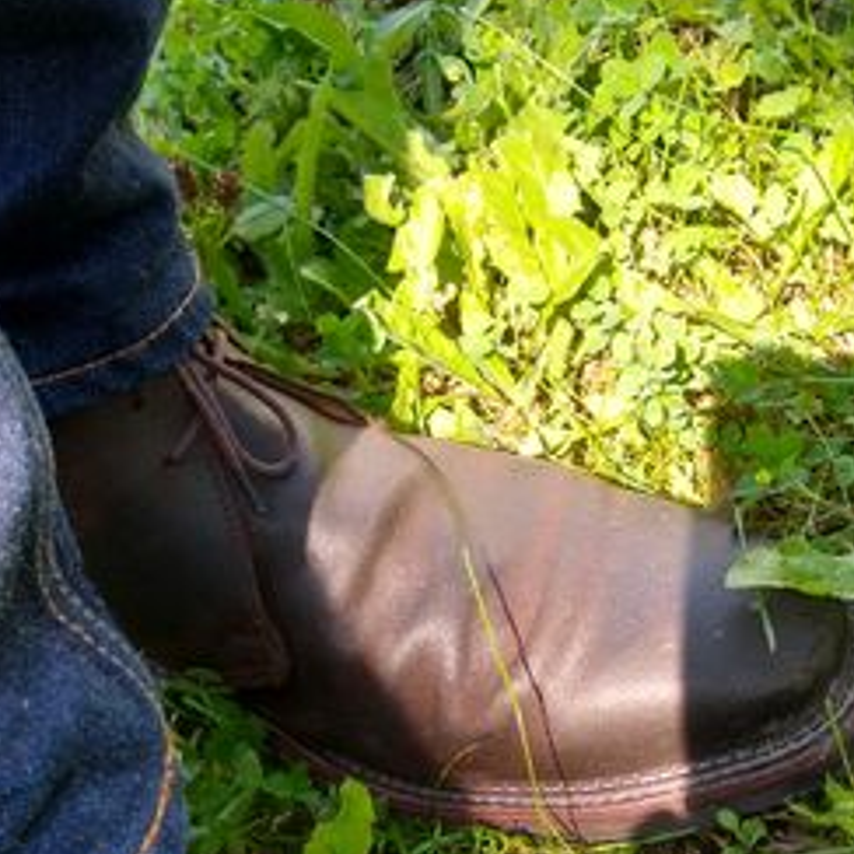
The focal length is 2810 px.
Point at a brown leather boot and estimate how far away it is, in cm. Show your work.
Pixel: (460, 614)
Edges: (61, 467), (852, 747)
Apparent size = √((852 - 61)² + (747 - 467)²) = 839 px
Real size ≈ 23.6 cm
Depth = focal length · real size / apparent size = 2810 · 23.6 / 839 = 79.0 cm
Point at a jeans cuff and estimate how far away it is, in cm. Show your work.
Pixel: (131, 355)
Edges: (43, 411), (211, 306)
Apparent size = √((211 - 43)² + (411 - 306)²) = 198 px
Real size ≈ 5.4 cm
Depth = focal length · real size / apparent size = 2810 · 5.4 / 198 = 76.6 cm
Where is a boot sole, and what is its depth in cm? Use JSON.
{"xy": [680, 785], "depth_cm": 77.9}
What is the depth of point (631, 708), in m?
0.777
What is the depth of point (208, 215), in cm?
98.0
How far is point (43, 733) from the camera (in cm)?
61.9
